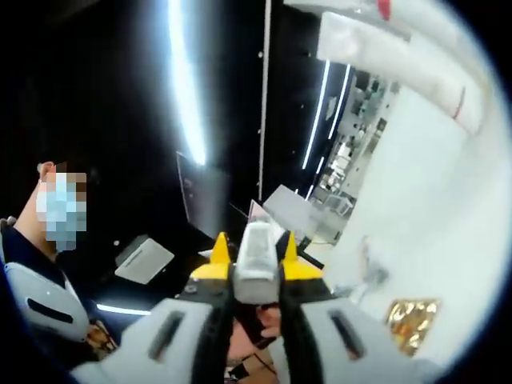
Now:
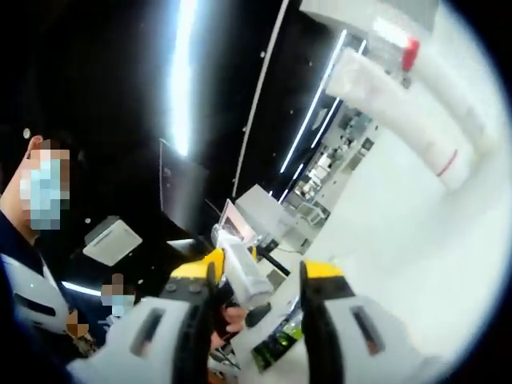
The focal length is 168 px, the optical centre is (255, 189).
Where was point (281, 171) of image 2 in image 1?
[303, 168]
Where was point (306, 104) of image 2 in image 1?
[314, 96]
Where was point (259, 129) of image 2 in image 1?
[272, 126]
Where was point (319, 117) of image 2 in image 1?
[330, 106]
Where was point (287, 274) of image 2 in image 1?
[321, 267]
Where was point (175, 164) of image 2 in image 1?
[195, 173]
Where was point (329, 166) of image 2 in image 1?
[349, 155]
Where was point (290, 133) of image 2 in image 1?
[305, 127]
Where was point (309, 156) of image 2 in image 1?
[328, 148]
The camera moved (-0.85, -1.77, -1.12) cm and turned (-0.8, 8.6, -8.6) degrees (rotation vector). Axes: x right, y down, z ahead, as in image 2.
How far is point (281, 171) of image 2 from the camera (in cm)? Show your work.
In image 1: (303, 168)
Lens distortion: small
Corrected for the turn = (303, 168) rotated by (0.8, -8.6, 8.6) degrees = (279, 172)
Shift in x = 279 - 281 = -2 px, too small to triangulate
Depth: about 587.2 cm
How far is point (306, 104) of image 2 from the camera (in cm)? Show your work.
In image 1: (314, 96)
Lens distortion: too large to triangulate
Depth: about 408.1 cm
